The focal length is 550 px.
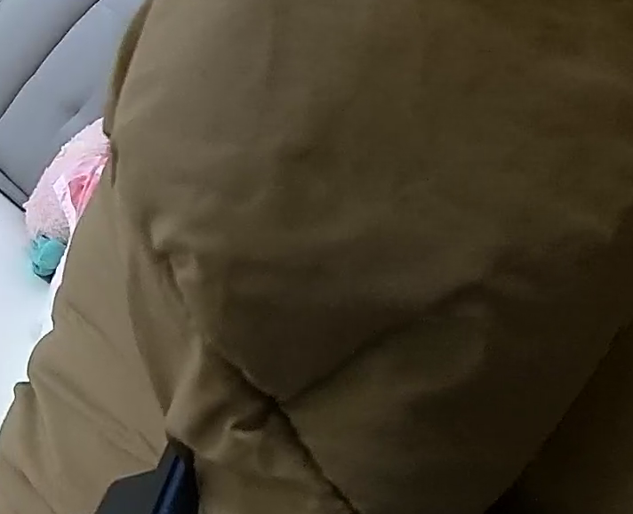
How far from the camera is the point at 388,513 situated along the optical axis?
70 mm

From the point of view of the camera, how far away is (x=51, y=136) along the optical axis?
147.9cm

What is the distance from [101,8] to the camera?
55.98 inches

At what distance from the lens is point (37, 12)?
4.528ft

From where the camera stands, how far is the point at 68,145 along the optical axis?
1342 mm

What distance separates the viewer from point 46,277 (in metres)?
1.264

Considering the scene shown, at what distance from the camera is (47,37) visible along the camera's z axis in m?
1.408

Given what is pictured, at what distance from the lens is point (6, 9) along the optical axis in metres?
1.353

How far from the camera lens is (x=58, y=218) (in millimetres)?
1221
